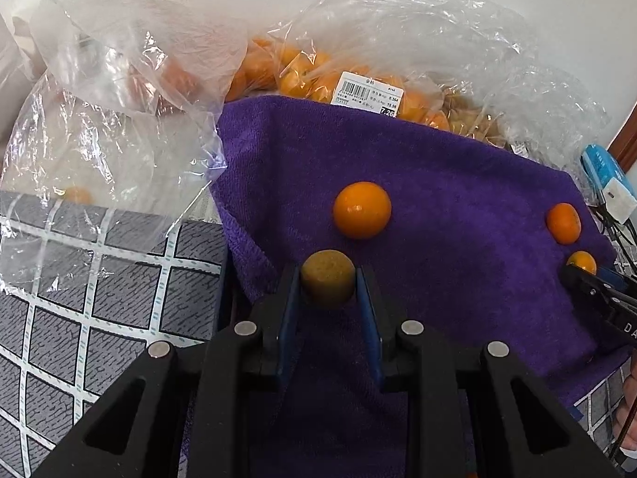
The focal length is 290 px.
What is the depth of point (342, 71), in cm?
23.9
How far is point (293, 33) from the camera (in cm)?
22.8
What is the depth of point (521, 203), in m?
0.228
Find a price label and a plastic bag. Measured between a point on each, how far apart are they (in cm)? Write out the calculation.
Price label: at (368, 100), depth ≈ 23.3 cm
Plastic bag: at (406, 31), depth ≈ 24.4 cm
Offset across the image ≈ 9.5 cm
Depth offset = 24.4 - 23.3 = 1.1 cm
Distance = √(offset across the image² + depth offset²) = √(9.5² + 1.1²) = 9.6 cm
